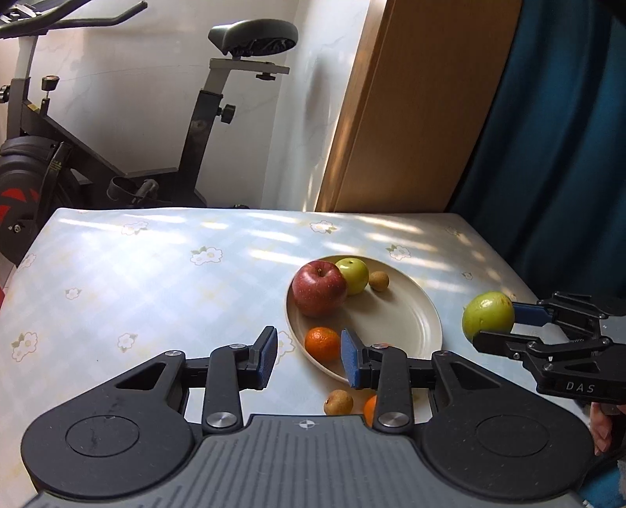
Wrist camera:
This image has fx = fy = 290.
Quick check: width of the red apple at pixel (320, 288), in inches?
2.3 inches wide.

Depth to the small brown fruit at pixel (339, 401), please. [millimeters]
Looks like 244 millimeters.

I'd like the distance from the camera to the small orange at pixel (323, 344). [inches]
Looks like 10.9 inches.

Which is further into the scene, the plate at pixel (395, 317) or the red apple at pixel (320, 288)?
Looks like the plate.

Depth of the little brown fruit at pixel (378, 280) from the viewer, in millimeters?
It's roughly 379 millimeters from the lens.

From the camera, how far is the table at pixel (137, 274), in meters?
About 0.331 meters from the camera.

